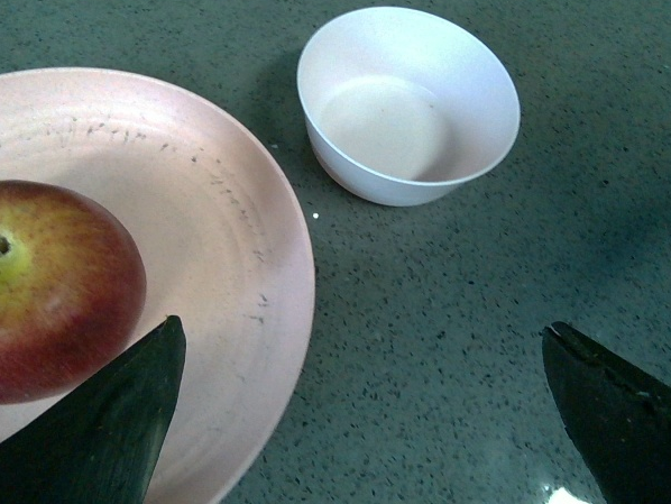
How far in the gripper's pointing direction does the bowl at (412, 106) lie beyond the fingertips? Reply in plain English.
Answer: About 0.209 meters.
How far in the gripper's pointing direction does the plate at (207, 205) lie beyond the fingertips? Reply in plain English.
Answer: About 0.133 meters.
How far in the gripper's pointing direction does the apple lie beyond the fingertips? Reply in plain English.
Answer: About 0.038 meters.
which way to nudge the arm for the bowl at (412, 106), left or right
Reply in plain English.
Answer: It's right for the bowl at (412, 106).
Which direction and how far sideways to align the fingertips with the apple? Reply in plain English.
Answer: Looks like 0.091 meters left.
